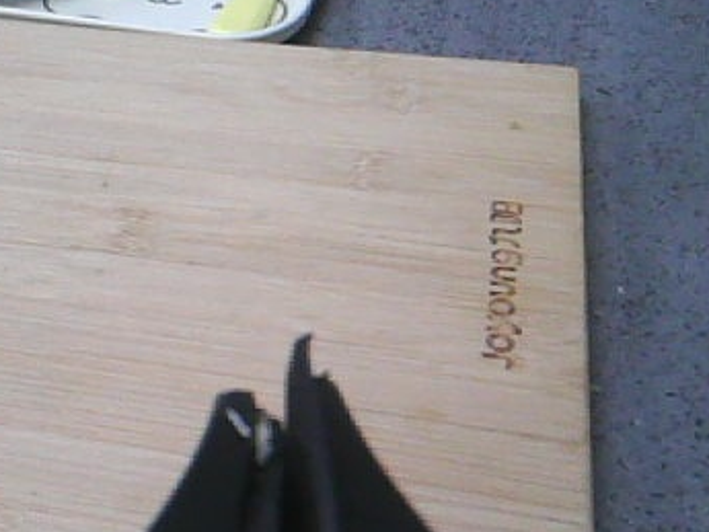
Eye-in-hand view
the surface at (580, 325) range from camera (cm) = 29.7
camera range to the surface at (418, 483) (cm) = 25.9
the surface at (185, 251) depth (cm) = 31.3
